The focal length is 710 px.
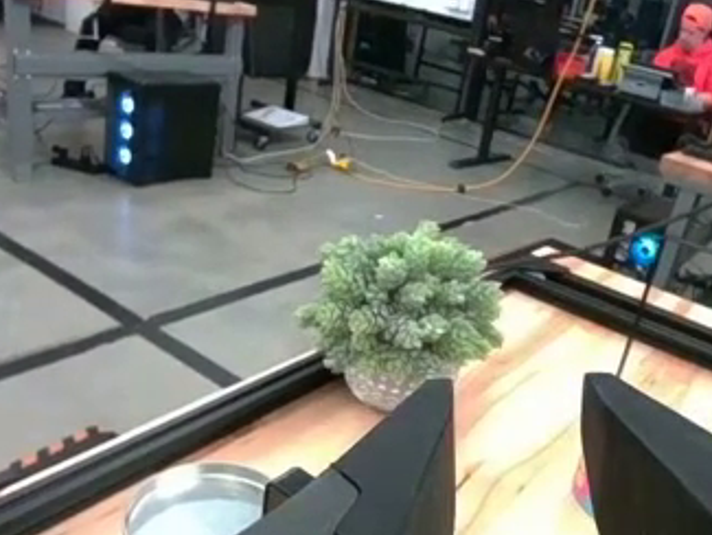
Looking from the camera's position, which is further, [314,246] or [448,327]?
[314,246]

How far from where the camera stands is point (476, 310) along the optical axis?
1.758 ft

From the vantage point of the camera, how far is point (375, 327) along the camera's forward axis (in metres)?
0.510

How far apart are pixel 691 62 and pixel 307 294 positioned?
7.265 feet

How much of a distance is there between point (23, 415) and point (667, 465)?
208.2 centimetres

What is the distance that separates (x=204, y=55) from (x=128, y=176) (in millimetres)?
745

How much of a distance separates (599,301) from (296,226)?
2.777 m

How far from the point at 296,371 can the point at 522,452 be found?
0.626 feet

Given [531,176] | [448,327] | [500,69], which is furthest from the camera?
[531,176]

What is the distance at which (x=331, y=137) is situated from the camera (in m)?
5.056

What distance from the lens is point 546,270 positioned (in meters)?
0.891

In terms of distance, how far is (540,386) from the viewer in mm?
640

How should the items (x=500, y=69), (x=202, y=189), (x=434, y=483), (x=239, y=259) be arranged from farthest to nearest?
1. (x=500, y=69)
2. (x=202, y=189)
3. (x=239, y=259)
4. (x=434, y=483)

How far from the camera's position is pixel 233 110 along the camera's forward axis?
4.097 metres

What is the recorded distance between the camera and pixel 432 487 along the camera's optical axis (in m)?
0.074

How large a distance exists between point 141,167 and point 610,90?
7.856 ft

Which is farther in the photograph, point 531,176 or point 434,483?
point 531,176

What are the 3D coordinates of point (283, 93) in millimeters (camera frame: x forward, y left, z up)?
(5331, 507, 1271)

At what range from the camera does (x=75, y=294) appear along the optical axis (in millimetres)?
2582

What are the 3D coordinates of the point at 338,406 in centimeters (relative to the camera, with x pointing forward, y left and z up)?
(56.9, 1.2, -11.1)

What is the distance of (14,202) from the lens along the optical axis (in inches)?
130.67

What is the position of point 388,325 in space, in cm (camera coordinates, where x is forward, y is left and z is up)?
(50.6, -2.5, -4.1)
